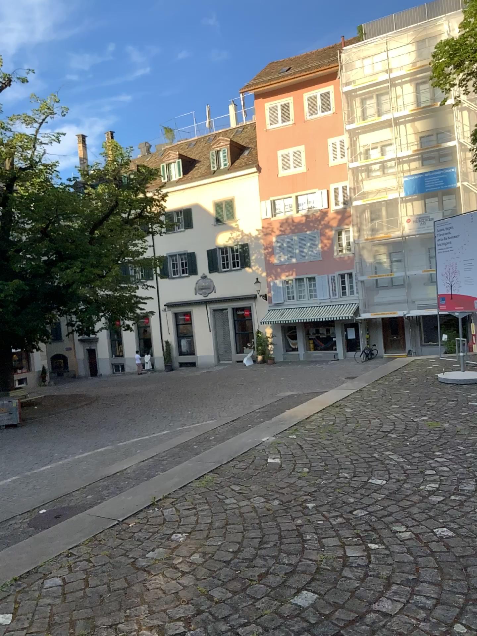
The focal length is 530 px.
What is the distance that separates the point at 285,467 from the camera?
4086 mm

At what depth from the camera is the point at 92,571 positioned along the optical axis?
8.71 ft

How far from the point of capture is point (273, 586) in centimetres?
241

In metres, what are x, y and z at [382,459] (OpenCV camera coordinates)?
(1.12, 1.15, 4.10)

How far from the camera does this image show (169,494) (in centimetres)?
368

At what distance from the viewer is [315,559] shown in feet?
8.56

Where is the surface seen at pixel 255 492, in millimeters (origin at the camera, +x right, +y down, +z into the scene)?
(125, 1224, 3600)

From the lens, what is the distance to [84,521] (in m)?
3.24

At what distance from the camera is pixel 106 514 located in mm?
3344

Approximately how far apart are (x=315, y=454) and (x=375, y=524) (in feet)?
4.70

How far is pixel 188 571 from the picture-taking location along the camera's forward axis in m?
2.60

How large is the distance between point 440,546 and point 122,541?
5.55ft

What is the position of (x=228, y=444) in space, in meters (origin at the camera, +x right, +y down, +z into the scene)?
(-0.08, 1.23, 4.88)

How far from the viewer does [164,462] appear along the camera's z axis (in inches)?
181
